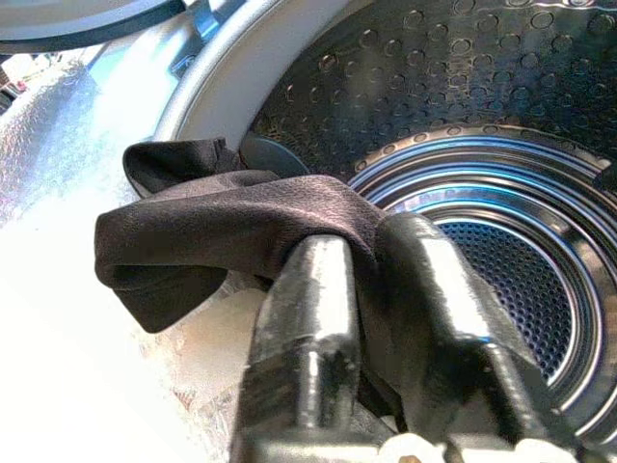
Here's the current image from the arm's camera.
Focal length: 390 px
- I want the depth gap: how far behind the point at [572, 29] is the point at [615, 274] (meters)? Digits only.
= 0.137
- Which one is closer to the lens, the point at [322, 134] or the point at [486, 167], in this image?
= point at [322, 134]
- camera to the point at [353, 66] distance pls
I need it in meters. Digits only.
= 0.477
